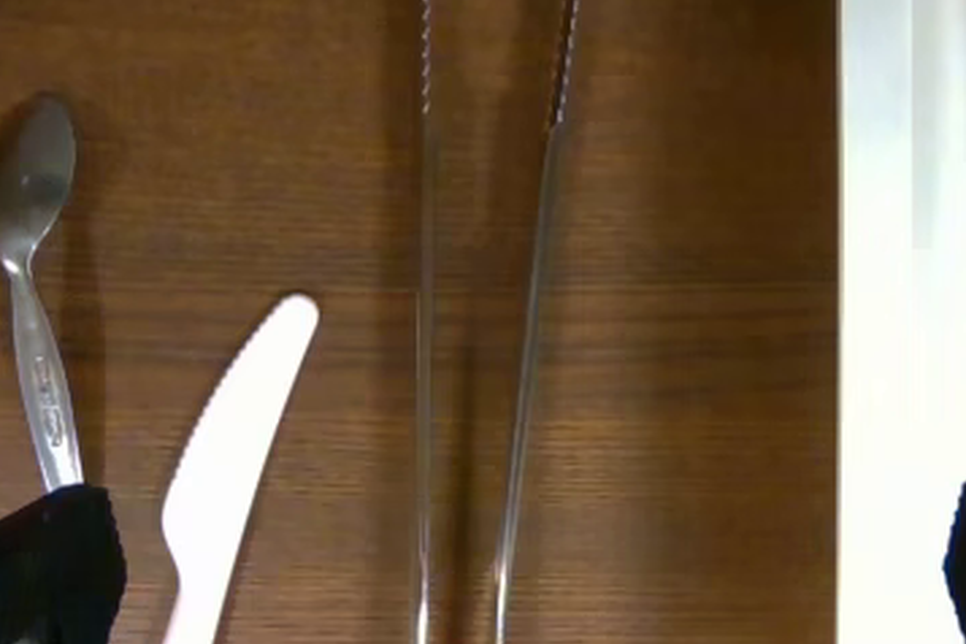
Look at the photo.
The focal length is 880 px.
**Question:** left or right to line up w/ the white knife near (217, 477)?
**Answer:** Left, I think.

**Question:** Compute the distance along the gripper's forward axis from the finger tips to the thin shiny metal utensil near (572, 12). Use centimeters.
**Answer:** 18 cm in the pointing direction.

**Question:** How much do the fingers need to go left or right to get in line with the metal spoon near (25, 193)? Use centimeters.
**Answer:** Approximately 14 cm to the left.

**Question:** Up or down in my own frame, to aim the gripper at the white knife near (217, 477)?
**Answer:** The gripper should go down.

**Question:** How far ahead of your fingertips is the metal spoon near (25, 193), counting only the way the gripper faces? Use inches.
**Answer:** About 6 in, forward only.

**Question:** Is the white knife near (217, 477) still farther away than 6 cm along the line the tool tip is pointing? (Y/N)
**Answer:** Y

